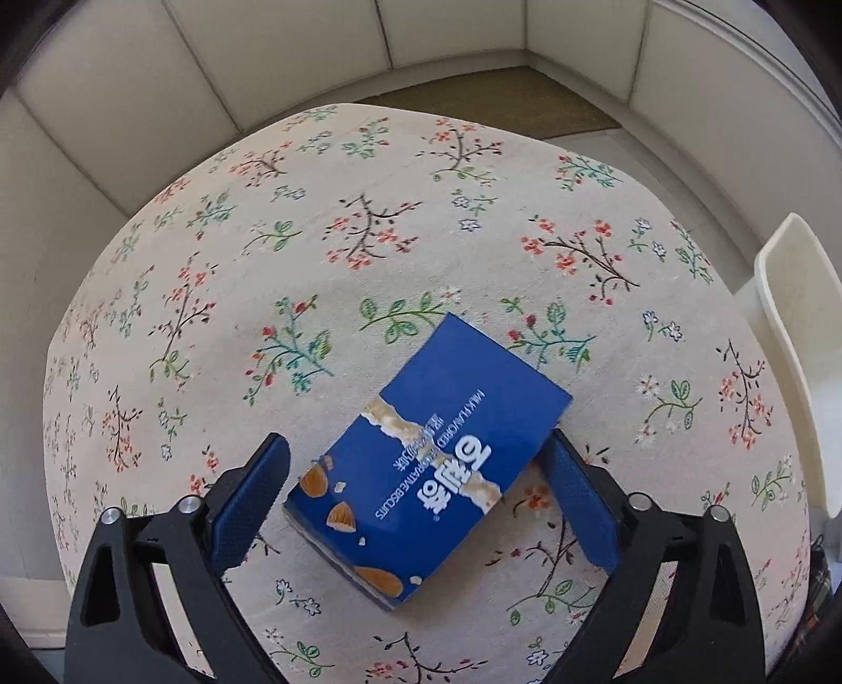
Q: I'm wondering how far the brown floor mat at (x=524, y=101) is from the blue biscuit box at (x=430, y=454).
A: 83.6 cm
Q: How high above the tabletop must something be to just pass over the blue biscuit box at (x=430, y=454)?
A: 1.9 cm
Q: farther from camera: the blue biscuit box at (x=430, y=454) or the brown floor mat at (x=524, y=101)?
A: The brown floor mat
